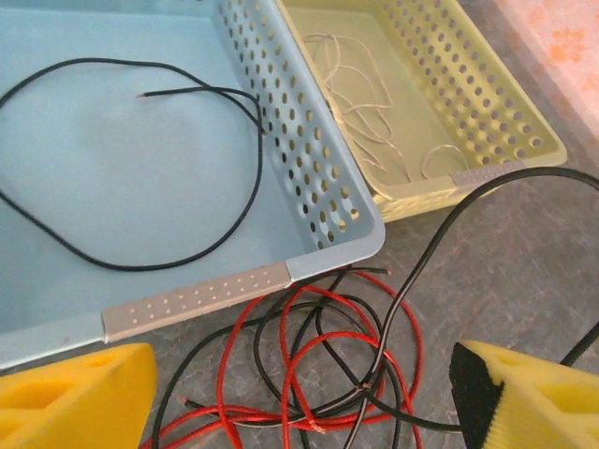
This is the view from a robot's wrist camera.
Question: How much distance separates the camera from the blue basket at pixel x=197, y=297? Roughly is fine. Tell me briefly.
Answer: It's about 15 centimeters away.

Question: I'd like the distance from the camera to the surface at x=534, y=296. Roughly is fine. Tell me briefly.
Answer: Depth: 34 centimeters.

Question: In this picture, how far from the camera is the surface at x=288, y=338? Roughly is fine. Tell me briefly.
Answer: Depth: 24 centimeters.

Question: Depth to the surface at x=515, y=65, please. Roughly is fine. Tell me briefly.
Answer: Depth: 53 centimeters.

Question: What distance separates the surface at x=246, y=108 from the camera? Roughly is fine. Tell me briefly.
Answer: Looks like 31 centimeters.

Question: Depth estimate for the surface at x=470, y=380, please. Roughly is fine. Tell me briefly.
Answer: Roughly 8 centimeters.

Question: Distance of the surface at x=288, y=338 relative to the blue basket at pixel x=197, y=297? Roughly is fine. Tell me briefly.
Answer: approx 11 centimeters

